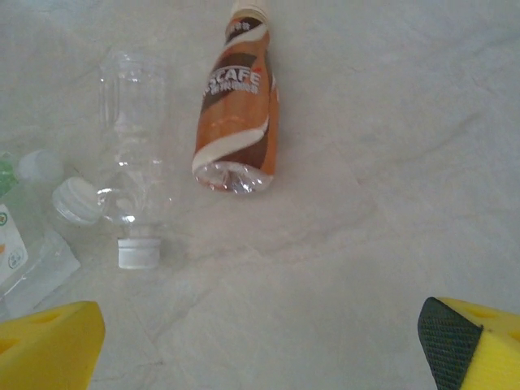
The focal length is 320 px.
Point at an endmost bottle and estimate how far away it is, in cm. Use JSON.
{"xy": [236, 149], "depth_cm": 20.1}
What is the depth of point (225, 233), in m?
0.26
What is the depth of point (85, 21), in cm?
36.2
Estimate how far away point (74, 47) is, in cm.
35.8
